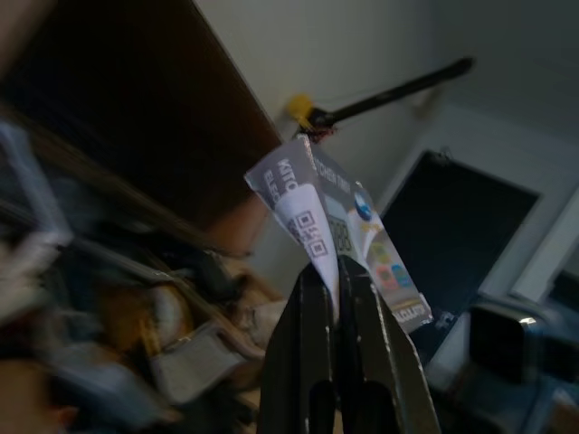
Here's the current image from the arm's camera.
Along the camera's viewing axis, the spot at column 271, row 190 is 10.3 cm out.
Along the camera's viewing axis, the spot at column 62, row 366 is 19.8 cm out.
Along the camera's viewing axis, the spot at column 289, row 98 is 93.6 cm out.
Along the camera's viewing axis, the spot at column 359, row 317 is 7.6 cm out.
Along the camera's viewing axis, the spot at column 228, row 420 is 33.5 cm out.
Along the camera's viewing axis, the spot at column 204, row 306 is 40.8 cm out.
